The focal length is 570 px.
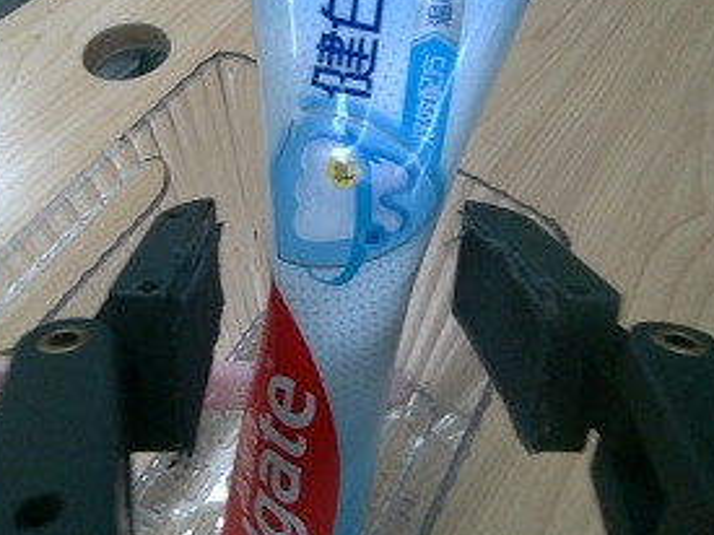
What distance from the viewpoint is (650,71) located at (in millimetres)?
309

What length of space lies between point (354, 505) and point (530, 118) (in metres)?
0.232

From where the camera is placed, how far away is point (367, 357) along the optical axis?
92 mm

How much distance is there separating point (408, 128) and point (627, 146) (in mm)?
229

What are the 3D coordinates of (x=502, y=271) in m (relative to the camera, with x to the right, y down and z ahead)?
(0.022, 0.001, 0.090)

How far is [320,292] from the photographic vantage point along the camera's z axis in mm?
98

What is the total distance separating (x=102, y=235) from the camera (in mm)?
236

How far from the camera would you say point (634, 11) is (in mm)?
336

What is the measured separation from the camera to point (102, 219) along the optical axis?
24.1 cm

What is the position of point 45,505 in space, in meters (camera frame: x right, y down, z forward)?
(-0.028, 0.022, 0.049)

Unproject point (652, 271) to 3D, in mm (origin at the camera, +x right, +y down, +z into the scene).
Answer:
(121, 1, 243)

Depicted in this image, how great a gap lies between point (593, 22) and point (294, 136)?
30.9cm

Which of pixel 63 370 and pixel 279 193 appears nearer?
pixel 63 370

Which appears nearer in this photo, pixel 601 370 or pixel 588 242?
pixel 601 370

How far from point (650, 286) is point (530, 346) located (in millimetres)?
183

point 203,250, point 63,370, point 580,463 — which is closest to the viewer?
point 63,370

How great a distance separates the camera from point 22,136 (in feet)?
0.862

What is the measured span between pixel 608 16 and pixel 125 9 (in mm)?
281

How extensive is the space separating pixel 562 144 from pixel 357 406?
8.79 inches

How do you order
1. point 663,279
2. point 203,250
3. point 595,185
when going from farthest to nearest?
point 595,185 → point 663,279 → point 203,250

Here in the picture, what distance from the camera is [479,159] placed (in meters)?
0.270

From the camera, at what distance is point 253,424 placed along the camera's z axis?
0.323ft
